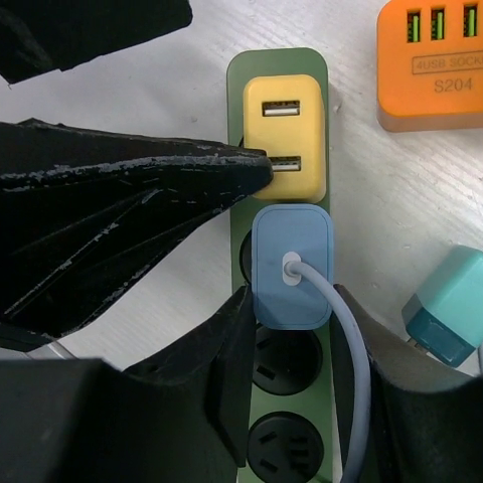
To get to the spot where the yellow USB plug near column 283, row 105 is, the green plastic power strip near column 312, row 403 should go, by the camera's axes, 1.2 cm to the left, 11.9 cm up and 5.5 cm back.
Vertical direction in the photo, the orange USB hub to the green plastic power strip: down.
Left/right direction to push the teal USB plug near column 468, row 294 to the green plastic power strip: left.
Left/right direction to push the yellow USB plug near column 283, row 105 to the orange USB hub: right.
